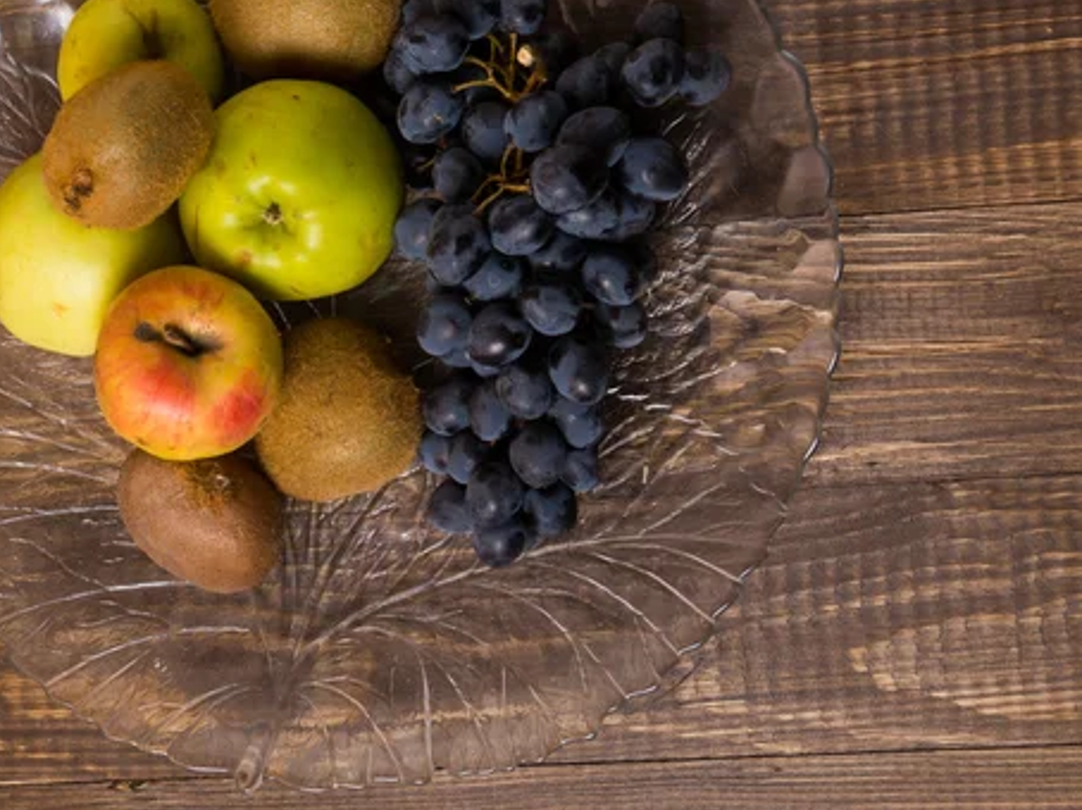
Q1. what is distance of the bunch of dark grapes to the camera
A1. I'd say 686 millimetres.

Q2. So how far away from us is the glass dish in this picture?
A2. Somewhere near 761 millimetres.

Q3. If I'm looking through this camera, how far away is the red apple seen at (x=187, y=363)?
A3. 708 millimetres from the camera.

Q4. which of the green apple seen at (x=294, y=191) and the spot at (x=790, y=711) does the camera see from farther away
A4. I think the spot at (x=790, y=711).

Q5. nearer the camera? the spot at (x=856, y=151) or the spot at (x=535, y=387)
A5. The spot at (x=535, y=387) is nearer.

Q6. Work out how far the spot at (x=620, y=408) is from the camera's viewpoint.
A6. Roughly 744 millimetres.

